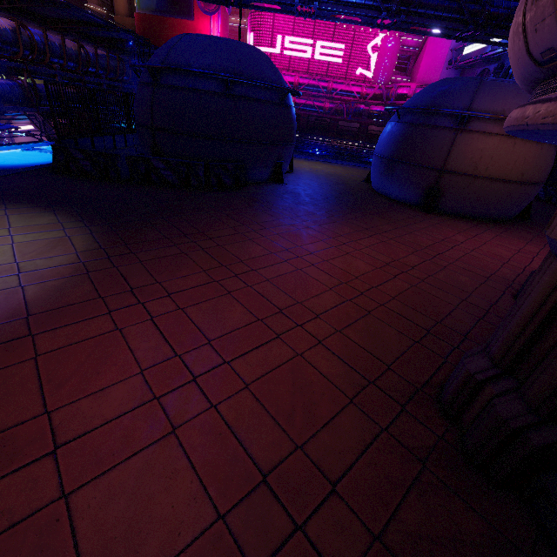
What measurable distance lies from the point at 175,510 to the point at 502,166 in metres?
14.1

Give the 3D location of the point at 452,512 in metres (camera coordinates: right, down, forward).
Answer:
(1.53, 2.05, 2.45)

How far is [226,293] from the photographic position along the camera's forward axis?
4.88 m

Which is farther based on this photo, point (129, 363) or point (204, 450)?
point (129, 363)

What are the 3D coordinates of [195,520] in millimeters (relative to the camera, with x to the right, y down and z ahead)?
(-649, 1887, 2176)

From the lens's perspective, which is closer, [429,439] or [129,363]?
[429,439]

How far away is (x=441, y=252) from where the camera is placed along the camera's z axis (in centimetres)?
799

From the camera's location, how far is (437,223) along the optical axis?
35.1 feet

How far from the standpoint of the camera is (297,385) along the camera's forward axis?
340 centimetres

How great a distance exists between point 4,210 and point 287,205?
779 cm

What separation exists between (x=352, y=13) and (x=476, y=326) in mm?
20580

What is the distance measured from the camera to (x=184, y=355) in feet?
11.7

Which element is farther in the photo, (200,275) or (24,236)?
(24,236)

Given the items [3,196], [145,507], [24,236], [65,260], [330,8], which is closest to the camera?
[145,507]

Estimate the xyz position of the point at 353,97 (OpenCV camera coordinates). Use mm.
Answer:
(11759, -28207, 43500)

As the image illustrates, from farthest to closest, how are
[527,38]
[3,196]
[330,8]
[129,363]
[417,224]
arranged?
[330,8], [417,224], [3,196], [129,363], [527,38]

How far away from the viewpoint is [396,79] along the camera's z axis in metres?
41.8

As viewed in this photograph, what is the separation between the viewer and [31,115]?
13594mm

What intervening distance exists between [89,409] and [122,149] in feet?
48.1

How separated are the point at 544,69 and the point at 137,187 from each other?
1036 centimetres

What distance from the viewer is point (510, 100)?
10500 mm

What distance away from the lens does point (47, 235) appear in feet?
19.3

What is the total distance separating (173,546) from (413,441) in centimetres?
240
